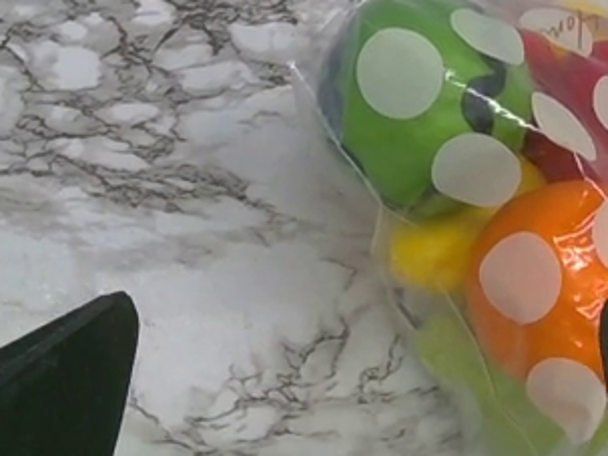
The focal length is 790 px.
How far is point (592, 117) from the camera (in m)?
0.277
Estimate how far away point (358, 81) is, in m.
0.262
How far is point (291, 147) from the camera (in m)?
0.371
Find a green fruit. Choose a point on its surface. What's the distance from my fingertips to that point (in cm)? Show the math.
Where the fingertips would meet: pixel (366, 314), depth ≈ 14.9 cm
Green fruit: pixel (428, 85), depth ≈ 25.6 cm
Forward = object depth - fingertip depth = 25.6 - 14.9 = 10.7 cm
Right of the fingertips ≈ 1.5 cm
Down from the fingertips ≈ -6.1 cm
Distance = sqrt(forward^2 + right^2 + down^2) = sqrt(10.7^2 + 1.5^2 + (-6.1)^2) = 12.4 cm
